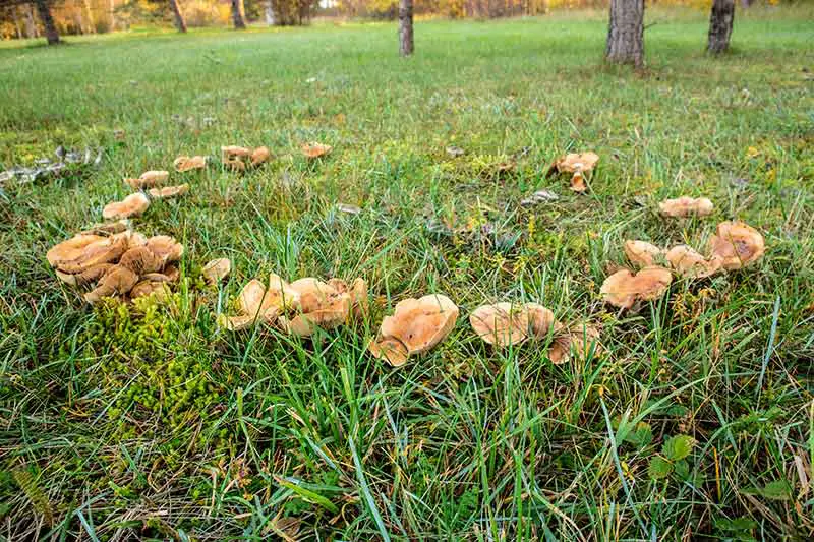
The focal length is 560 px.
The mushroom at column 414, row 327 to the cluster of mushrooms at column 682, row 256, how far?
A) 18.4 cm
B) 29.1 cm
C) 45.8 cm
C

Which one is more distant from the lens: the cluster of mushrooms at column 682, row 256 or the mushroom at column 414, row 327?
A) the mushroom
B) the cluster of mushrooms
B

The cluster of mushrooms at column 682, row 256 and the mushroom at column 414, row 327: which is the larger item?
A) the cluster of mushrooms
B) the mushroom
A

